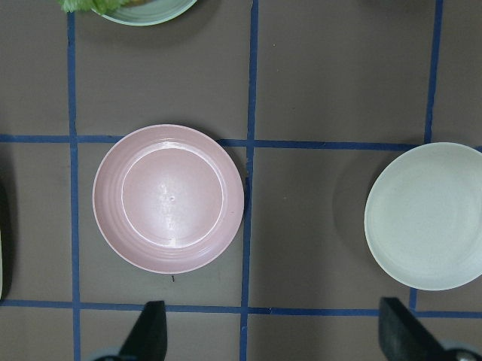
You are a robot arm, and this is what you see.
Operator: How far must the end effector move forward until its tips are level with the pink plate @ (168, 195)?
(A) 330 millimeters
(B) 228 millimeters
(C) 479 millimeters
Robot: A
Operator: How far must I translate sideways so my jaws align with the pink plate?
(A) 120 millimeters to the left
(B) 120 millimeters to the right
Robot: A
